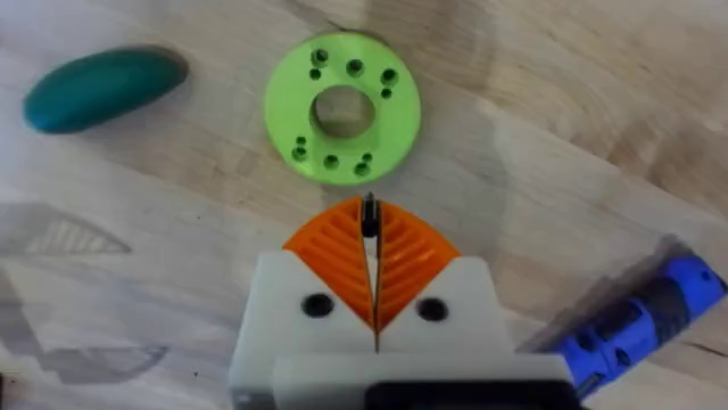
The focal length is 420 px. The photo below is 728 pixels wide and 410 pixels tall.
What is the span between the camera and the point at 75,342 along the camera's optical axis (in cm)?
34.4

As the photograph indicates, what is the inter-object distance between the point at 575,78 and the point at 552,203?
87 mm

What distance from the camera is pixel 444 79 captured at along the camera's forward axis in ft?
0.813

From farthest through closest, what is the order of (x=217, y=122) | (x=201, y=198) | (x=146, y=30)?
(x=201, y=198), (x=217, y=122), (x=146, y=30)

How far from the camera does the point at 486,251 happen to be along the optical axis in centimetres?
31.1

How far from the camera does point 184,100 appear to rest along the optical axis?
0.249 metres

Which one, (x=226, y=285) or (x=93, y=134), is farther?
(x=226, y=285)

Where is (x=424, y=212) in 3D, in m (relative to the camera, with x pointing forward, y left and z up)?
(0.293, -0.039, -0.010)

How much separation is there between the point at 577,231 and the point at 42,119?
34.6cm

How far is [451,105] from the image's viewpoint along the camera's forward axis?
25.6cm

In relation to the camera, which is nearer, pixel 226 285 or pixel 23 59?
pixel 23 59

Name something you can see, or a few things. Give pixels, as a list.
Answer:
- small black screw (367, 216)

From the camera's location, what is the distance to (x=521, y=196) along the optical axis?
11.40 inches

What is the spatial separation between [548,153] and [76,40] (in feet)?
0.950

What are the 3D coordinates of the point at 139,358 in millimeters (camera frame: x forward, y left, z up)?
(355, 196, -137)

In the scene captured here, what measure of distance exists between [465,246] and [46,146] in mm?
287

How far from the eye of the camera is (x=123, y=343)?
347mm

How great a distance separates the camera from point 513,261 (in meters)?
0.317
